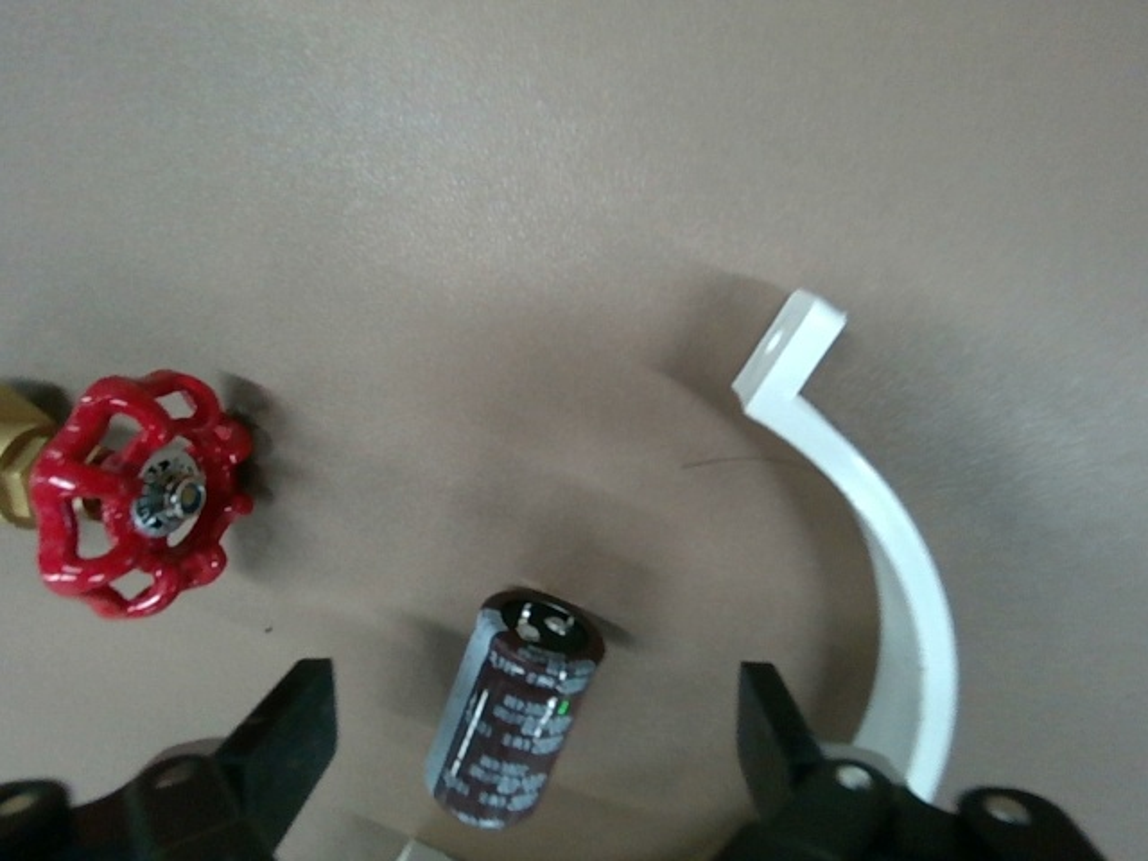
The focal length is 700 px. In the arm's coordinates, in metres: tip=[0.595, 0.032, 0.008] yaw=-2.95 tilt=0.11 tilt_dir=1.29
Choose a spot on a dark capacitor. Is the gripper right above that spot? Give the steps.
Dark capacitor: pixel (515, 707)
Where the gripper would land: (536, 701)
Offset right in the image ≈ -0.003 m
Offset up in the image ≈ 0.005 m
Image right, in the arm's axes = (cos(yaw), sin(yaw)) = (cos(-2.95), sin(-2.95)) = (-0.982, -0.190)
Image up, in the arm's axes = (-sin(yaw), cos(yaw)) = (0.190, -0.982)
Move = offset right * image right + offset up * image up = -0.003 * (-0.982, -0.190) + 0.005 * (0.190, -0.982) = (0.004, -0.004) m
Goal = tip + move = (0.595, 0.032) + (0.004, -0.004) = (0.599, 0.028) m
Distance to move = sqrt(0.004^2 + (-0.004)^2) = 0.006 m
Lined up (within 0.02 m)? 0.006 < 0.02, so yes
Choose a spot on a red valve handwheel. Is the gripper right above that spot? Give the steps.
Red valve handwheel: pixel (137, 494)
Where the gripper would land: (536, 701)
Offset right in the image ≈ -0.069 m
Offset up in the image ≈ 0.059 m
Image right, in the arm's axes = (cos(yaw), sin(yaw)) = (cos(-2.95), sin(-2.95)) = (-0.982, -0.190)
Image up, in the arm's axes = (-sin(yaw), cos(yaw)) = (0.190, -0.982)
Move = offset right * image right + offset up * image up = -0.069 * (-0.982, -0.190) + 0.059 * (0.190, -0.982) = (0.079, -0.045) m
Goal = tip + move = (0.595, 0.032) + (0.079, -0.045) = (0.674, -0.013) m
Distance to move = sqrt(0.079^2 + (-0.045)^2) = 0.091 m
Lined up (within 0.02 m)? 0.091 >= 0.02, so no
